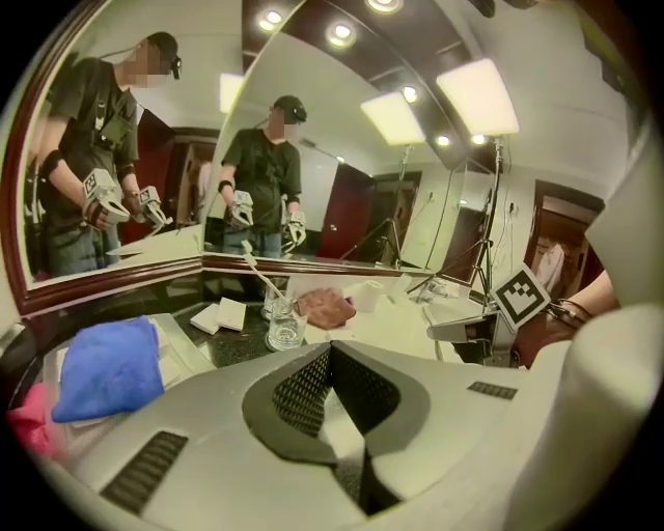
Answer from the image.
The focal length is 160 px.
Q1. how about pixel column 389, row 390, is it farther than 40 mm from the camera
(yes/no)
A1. Yes

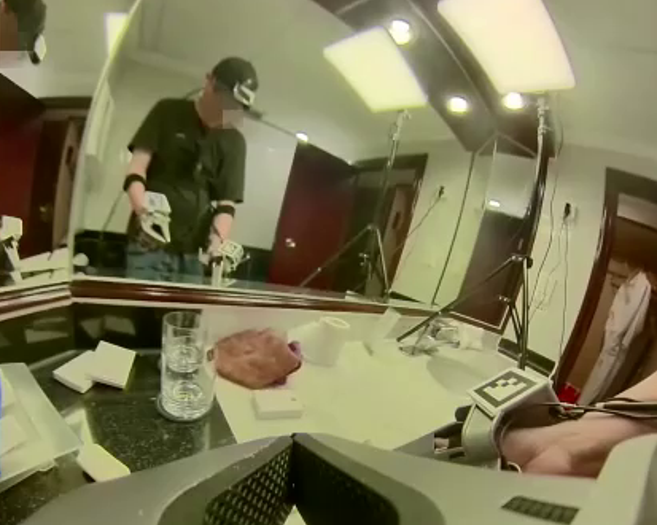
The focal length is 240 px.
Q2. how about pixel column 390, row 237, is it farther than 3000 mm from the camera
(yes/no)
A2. No

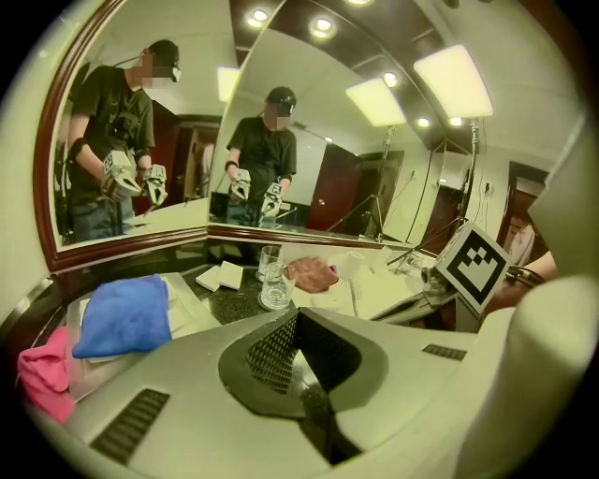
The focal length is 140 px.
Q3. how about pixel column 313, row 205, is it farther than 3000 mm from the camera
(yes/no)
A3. No

